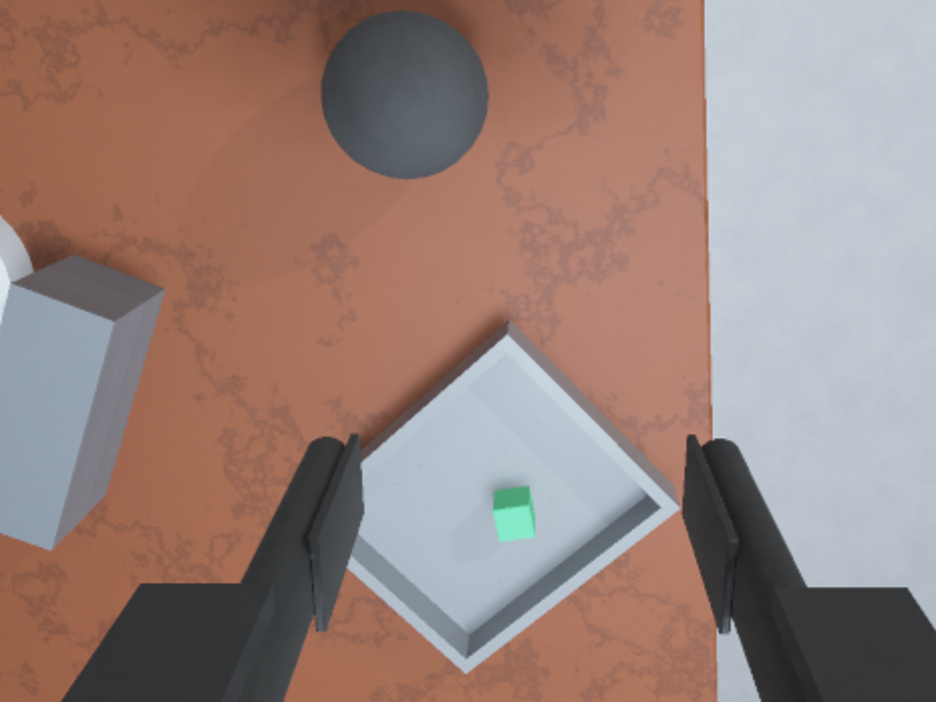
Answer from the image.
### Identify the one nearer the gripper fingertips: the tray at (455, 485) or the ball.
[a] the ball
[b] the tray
[a] the ball

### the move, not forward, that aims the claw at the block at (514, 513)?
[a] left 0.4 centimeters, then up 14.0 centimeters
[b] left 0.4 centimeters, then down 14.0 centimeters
[b] left 0.4 centimeters, then down 14.0 centimeters

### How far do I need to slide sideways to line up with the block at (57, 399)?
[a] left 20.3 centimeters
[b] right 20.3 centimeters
[a] left 20.3 centimeters

